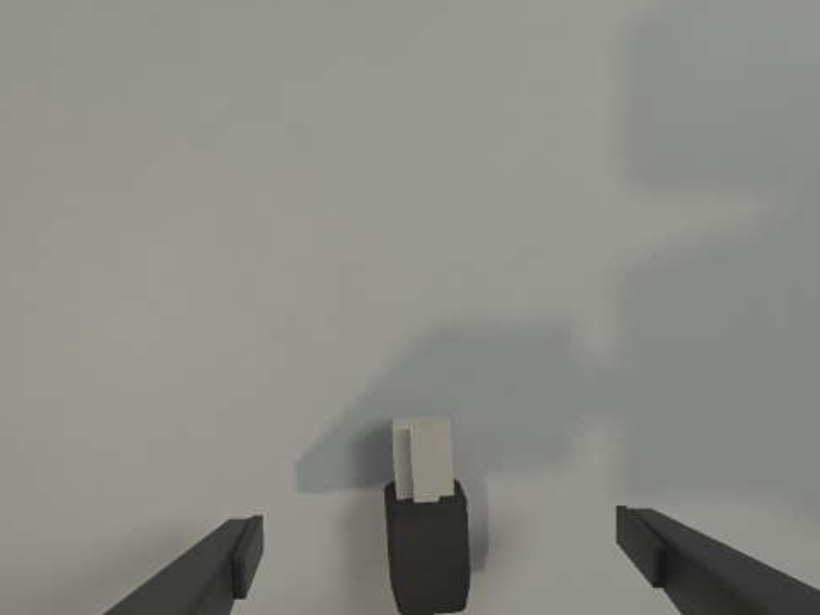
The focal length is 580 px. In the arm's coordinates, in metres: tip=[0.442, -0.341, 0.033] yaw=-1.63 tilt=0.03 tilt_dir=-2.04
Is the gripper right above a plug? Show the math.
Plug: pixel (426, 520)
Where the gripper would land: (434, 512)
Error right in the picture ≈ -0.002 m
Error up in the picture ≈ -0.002 m
Picture right, in the arm's axes = (cos(yaw), sin(yaw)) = (cos(-1.63), sin(-1.63)) = (-0.059, -0.998)
Picture up, in the arm's axes = (-sin(yaw), cos(yaw)) = (0.998, -0.059)
Move = error right · picture right + error up · picture up = -0.002 · (-0.059, -0.998) + (-0.002) · (0.998, -0.059) = (-0.002, 0.002) m
Goal = tip + move = (0.442, -0.341) + (-0.002, 0.002) = (0.440, -0.339) m
Distance to move = √((-0.002)² + 0.002²) = 0.003 m
Lined up (within 0.02 m)? 0.003 < 0.02, so yes
